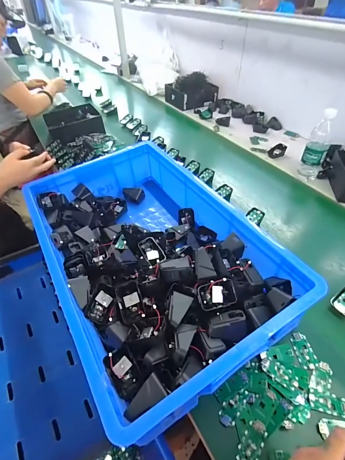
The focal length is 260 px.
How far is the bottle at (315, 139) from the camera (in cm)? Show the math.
Edge pixels: (332, 108), (305, 177)
True span ≈ 23.6 cm
Span in the image = √((332 - 305)² + (177 - 108)²) = 74 px
Distance from the camera = focal length · true span / span in the image = 260 · 23.6 / 74 = 82.9 cm
